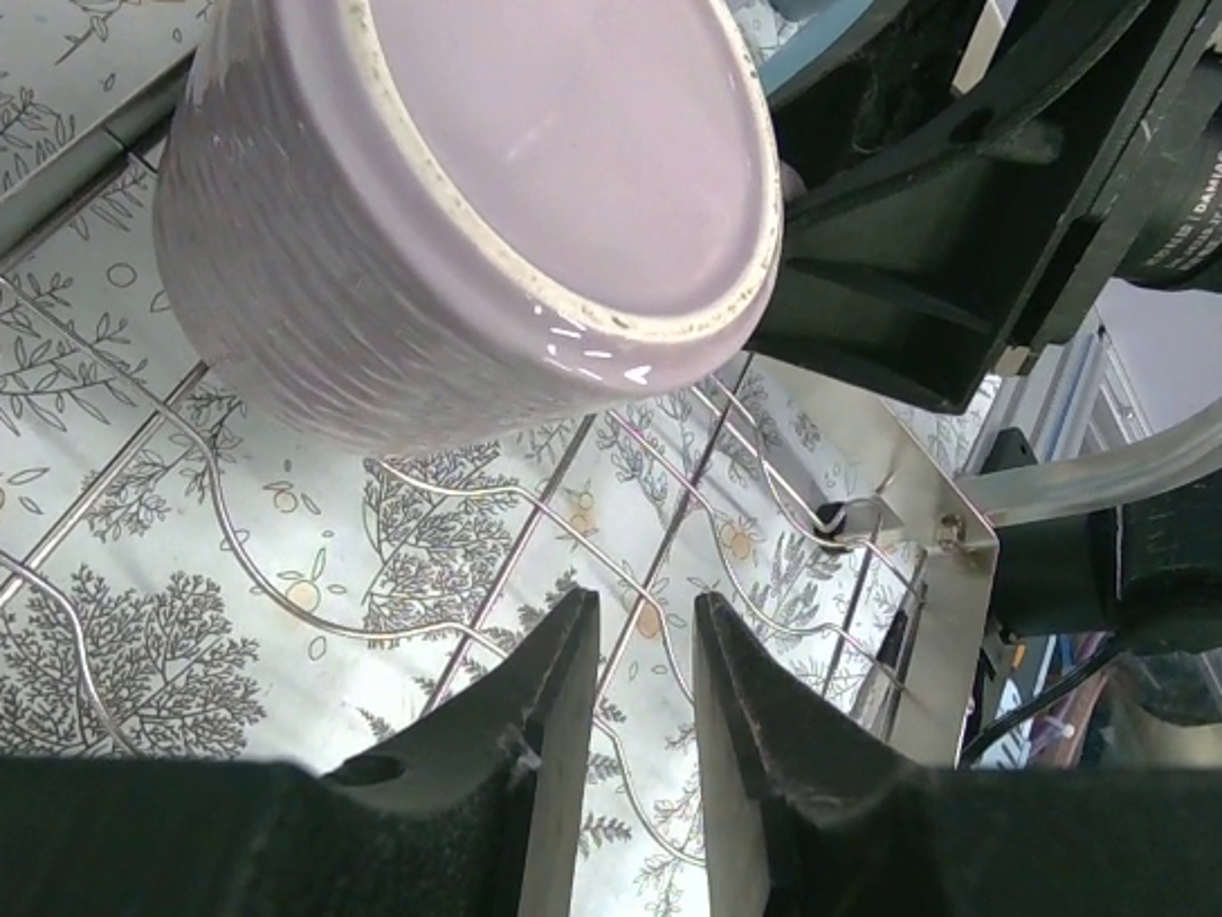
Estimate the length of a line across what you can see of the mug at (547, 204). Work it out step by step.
Physical span ≈ 11.7 cm
Opposite edges: (153, 204), (782, 204)
Span in the image = 782 - 153 = 629 px
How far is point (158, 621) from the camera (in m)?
0.205
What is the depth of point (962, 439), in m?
0.485
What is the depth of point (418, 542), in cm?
25.5
